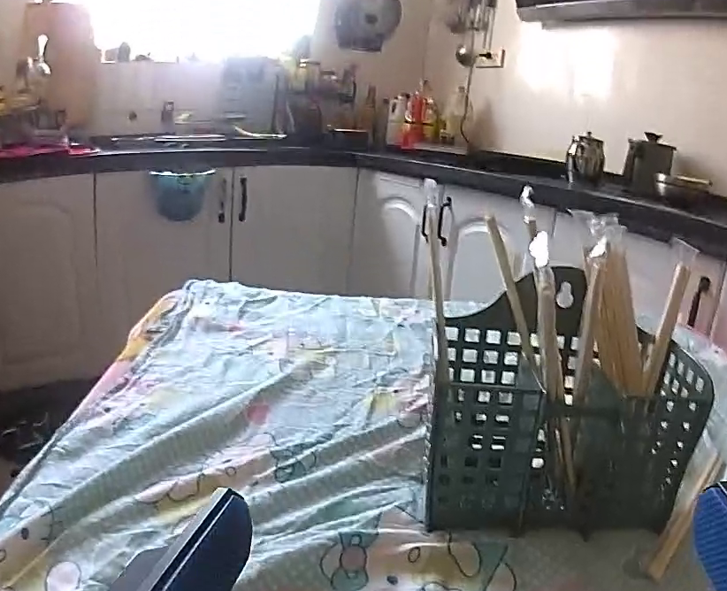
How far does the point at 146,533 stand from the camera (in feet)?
0.979

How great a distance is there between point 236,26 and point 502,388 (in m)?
2.076

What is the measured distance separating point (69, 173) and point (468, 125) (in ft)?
4.750

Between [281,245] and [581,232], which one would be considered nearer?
[581,232]

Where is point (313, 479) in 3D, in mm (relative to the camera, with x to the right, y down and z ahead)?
(-37, 125, 363)

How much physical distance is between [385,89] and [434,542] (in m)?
2.168

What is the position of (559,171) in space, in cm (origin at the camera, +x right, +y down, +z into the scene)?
(54.0, -36.1, 144.6)

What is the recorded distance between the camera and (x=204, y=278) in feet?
5.186

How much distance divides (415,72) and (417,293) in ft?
4.009

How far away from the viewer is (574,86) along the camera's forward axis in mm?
1611

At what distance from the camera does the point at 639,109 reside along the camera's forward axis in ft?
4.586

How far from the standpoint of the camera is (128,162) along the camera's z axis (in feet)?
4.502

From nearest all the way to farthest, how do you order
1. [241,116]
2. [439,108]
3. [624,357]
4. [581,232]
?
[624,357] < [581,232] < [241,116] < [439,108]

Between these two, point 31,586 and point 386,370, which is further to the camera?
point 386,370

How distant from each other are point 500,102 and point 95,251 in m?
1.474

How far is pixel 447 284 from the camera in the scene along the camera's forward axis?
4.564 ft

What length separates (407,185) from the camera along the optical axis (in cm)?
151.3

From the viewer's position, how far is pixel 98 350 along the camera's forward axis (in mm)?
1470

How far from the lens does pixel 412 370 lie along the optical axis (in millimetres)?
548

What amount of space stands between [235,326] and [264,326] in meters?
0.036

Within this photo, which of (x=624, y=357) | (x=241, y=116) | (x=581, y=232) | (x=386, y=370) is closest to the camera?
(x=624, y=357)

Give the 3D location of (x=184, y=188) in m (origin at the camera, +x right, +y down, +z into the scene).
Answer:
(-0.483, -0.288, 1.386)

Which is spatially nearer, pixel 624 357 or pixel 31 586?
pixel 31 586
